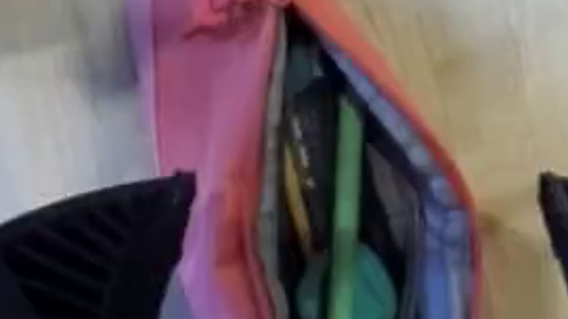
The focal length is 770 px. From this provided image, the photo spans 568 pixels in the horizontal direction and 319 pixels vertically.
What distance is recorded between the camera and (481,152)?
355 mm

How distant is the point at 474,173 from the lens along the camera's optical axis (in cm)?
35.5

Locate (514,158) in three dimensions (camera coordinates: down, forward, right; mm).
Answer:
(0, 355, 110)

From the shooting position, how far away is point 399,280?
0.322 meters

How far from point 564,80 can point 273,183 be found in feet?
0.538

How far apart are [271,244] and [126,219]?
0.419 ft

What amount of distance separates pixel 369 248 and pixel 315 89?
2.79 inches

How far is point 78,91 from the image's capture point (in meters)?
0.357

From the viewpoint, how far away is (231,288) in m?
0.283

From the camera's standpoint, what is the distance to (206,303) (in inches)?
11.76

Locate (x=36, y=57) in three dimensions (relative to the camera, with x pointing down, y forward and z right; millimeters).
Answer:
(-46, 357, -111)

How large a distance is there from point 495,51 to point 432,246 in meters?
0.119

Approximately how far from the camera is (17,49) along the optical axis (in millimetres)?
357

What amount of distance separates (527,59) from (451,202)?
124mm

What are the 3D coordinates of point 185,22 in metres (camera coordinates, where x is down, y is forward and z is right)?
(-0.054, 0.301, -0.038)

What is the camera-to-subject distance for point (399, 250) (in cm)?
32.4

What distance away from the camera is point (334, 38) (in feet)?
0.874
